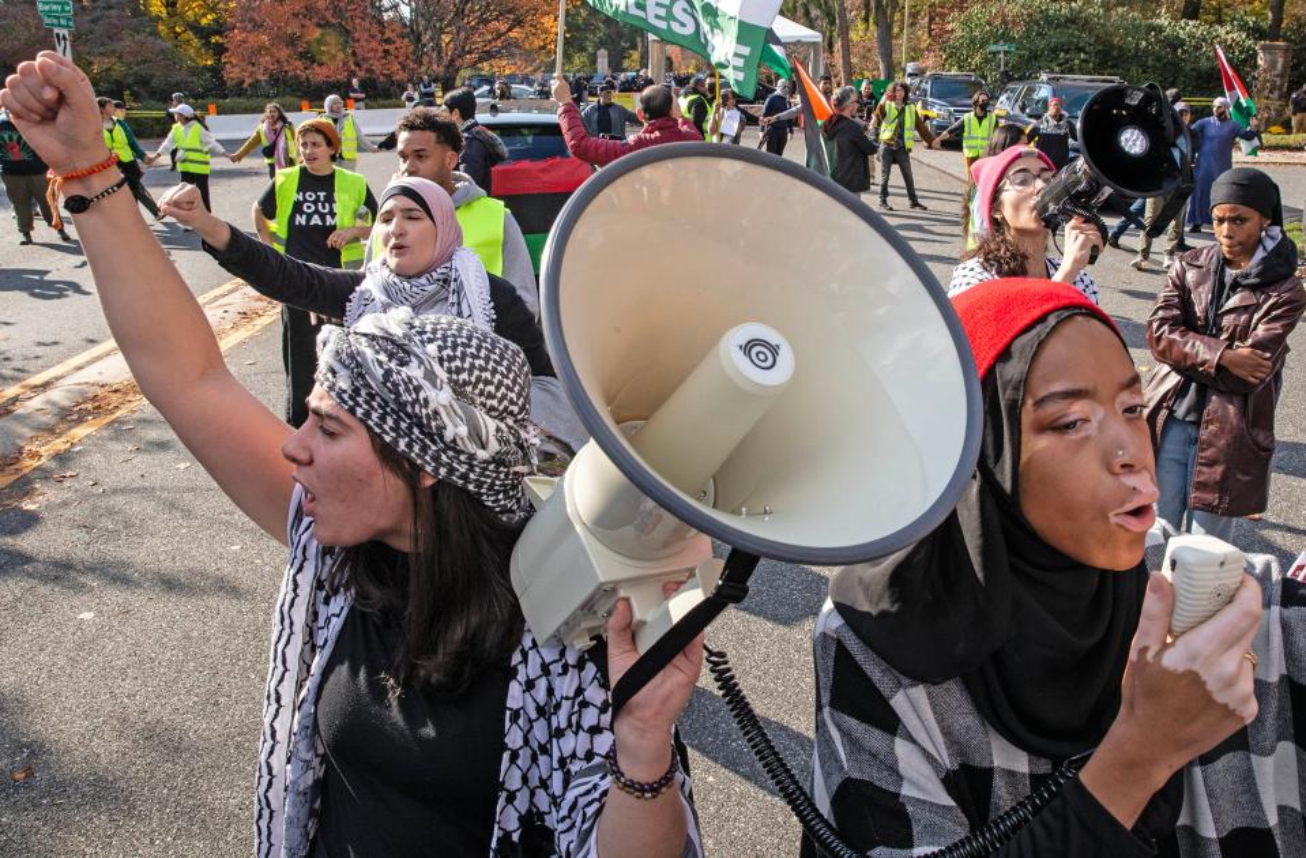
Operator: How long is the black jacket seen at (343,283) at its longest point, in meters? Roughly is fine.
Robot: It comes to about 0.59 m.
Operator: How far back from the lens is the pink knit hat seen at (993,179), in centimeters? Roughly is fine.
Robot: It's about 256 cm away.
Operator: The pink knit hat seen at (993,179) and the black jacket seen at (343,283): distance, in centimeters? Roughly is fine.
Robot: ~118 cm
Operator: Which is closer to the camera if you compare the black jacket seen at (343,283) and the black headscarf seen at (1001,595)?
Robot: The black headscarf is the nearer one.
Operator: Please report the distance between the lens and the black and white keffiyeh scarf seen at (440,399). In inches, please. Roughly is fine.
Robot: Roughly 54 in from the viewpoint.
